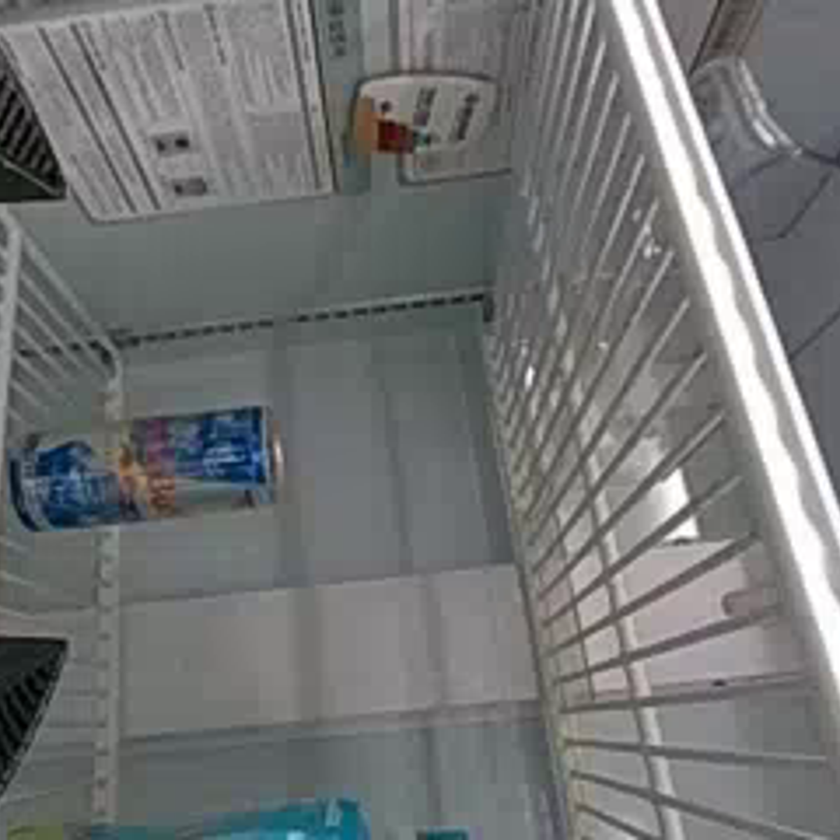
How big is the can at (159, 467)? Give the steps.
Real span ≈ 13.2 cm
Edges: (13, 484), (277, 455)
Span in the image = sqrt((277 - 13)^2 + (484 - 455)^2) = 266 px
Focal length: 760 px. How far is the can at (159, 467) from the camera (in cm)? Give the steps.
Depth = focal length * real span / span in the image = 760 * 13.2 / 266 = 37.7 cm
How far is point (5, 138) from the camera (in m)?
0.155
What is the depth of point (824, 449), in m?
0.480
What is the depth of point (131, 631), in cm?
49.9
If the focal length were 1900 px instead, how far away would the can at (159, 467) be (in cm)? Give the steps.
Depth = focal length * real span / span in the image = 1900 * 13.2 / 266 = 94.3 cm
